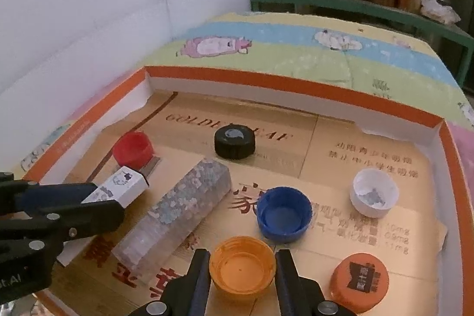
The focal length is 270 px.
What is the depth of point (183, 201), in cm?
14.2
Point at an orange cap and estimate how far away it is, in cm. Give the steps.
Location: (241, 272)
Opposite edges: (216, 246), (268, 287)
Size in pixels = √((268 - 216)² + (287 - 246)²) = 66 px
Actual size ≈ 3.0 cm
Distance from the camera = focal length × actual size / size in pixels = 270 × 3.0 / 66 = 12.3 cm
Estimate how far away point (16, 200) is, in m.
0.11
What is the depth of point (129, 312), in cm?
12.3
